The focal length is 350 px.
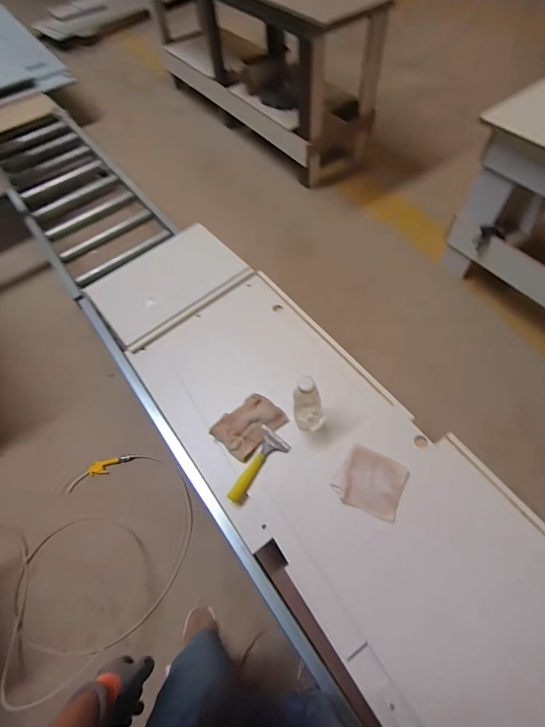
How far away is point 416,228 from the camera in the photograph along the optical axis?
2113mm

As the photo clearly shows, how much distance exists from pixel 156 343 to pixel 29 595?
1.02 meters

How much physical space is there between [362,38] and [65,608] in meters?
2.98

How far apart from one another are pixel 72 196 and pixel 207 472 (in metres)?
1.85

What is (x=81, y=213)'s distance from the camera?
6.507 ft

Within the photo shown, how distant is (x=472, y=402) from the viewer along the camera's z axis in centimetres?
186.9

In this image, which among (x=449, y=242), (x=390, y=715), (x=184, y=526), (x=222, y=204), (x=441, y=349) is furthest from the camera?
(x=222, y=204)

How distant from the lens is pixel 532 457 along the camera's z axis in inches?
63.64

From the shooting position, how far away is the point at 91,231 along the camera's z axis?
1867 mm

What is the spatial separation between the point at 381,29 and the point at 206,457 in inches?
92.15

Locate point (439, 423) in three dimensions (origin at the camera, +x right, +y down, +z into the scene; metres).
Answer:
(0.924, 0.333, 1.960)

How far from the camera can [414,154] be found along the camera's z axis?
2.28m

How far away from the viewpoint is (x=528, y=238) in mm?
2018

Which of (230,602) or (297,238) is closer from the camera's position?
(230,602)

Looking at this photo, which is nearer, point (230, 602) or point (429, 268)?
point (230, 602)

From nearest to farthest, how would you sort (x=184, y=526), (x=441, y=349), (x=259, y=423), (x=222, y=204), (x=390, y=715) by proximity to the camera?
(x=390, y=715) → (x=259, y=423) → (x=184, y=526) → (x=441, y=349) → (x=222, y=204)

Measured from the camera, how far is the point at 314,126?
2043mm

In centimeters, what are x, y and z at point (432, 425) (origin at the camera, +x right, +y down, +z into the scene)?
(89.2, 34.6, 198.0)

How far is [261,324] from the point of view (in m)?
1.22

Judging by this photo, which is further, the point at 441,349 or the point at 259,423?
the point at 441,349

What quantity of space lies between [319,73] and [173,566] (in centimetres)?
242.1

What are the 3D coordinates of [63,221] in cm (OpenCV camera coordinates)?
(-114.0, -77.4, 192.9)

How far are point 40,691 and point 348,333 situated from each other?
205.9 centimetres
